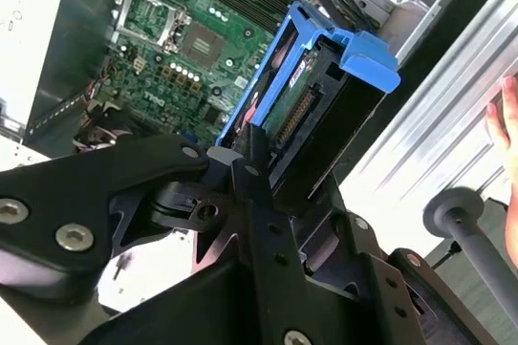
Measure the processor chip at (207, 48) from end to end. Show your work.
True span ~ 4.1 cm
Opposite edges: (186, 36), (219, 56)
Span in pixels = sqrt((219 - 186)**2 + (56 - 36)**2) = 39 px
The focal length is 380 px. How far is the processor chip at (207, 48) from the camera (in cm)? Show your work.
Distance from the camera = focal length * true span / span in pixels = 380 * 4.1 / 39 = 39.9 cm
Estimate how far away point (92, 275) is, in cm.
6.6
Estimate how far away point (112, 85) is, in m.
0.446
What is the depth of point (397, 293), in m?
0.090
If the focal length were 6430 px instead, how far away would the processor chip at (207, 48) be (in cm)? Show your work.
Distance from the camera = focal length * true span / span in pixels = 6430 * 4.1 / 39 = 676.0 cm
